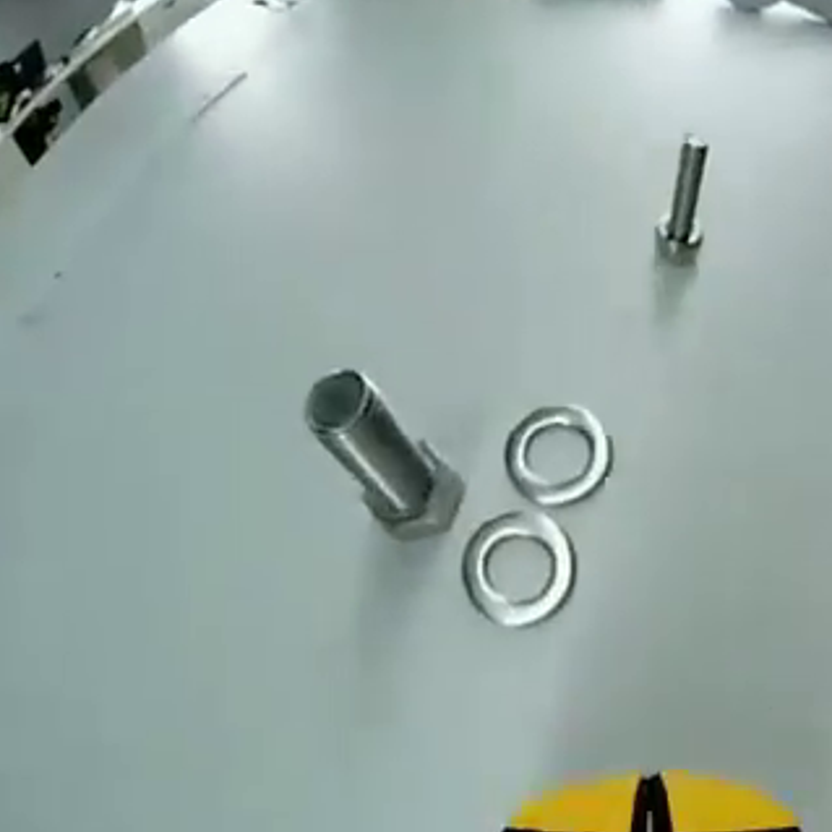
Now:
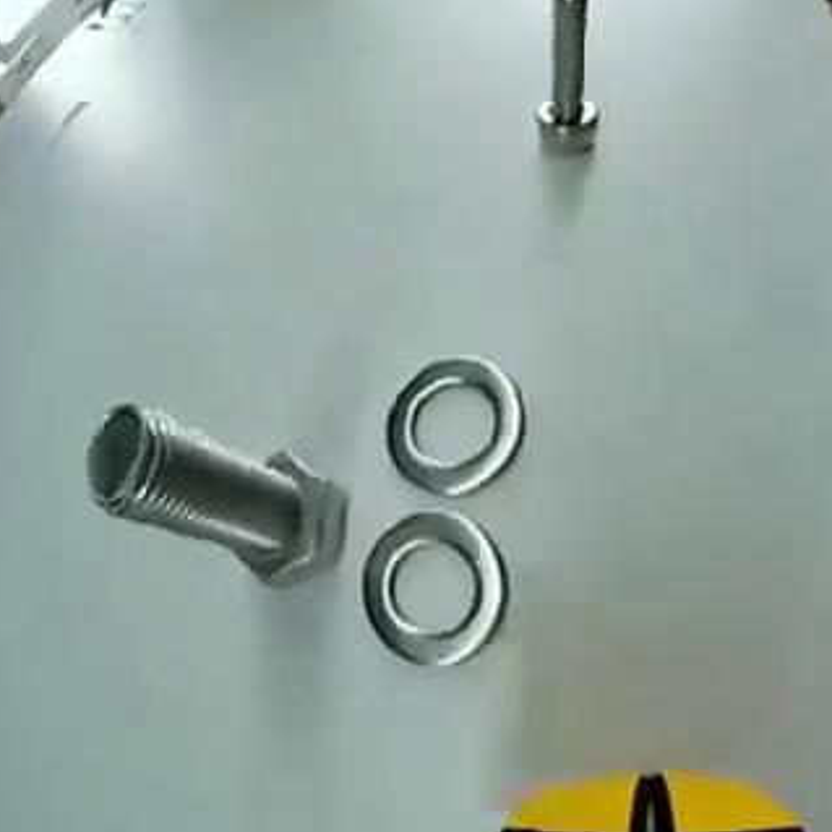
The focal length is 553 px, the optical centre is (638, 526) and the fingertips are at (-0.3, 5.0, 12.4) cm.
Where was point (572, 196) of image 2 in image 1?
[674, 299]
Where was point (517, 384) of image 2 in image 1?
[609, 436]
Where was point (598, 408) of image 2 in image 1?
[667, 468]
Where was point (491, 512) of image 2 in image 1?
[573, 524]
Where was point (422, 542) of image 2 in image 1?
[515, 532]
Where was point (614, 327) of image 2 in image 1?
[688, 410]
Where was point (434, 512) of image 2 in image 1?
[529, 513]
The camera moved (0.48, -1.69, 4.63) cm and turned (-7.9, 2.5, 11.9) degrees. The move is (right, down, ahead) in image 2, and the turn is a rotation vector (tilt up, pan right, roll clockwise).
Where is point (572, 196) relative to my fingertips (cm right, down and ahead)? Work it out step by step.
In image 1: (674, 299)
Lens distortion: too large to triangulate
Estimated depth ≈ 15.0 cm
Right of the camera ≈ -2.0 cm
Down from the camera ≈ -10.3 cm
From the fingertips = (right, down, depth) - fingertips = (-2.0, -10.3, 15.0) - (-0.3, 5.0, 12.4) = (-1.7, -15.3, 2.6) cm
Between the fingers? no
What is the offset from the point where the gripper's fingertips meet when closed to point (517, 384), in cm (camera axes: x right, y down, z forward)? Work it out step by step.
In image 1: (609, 436)
Lens distortion: too large to triangulate
Estimated depth ≈ 13.8 cm
Right of the camera ≈ -3.1 cm
Down from the camera ≈ -3.7 cm
From the fingertips = (right, down, depth) - fingertips = (-3.1, -3.7, 13.8) - (-0.3, 5.0, 12.4) = (-2.8, -8.7, 1.4) cm
Between the fingers? no
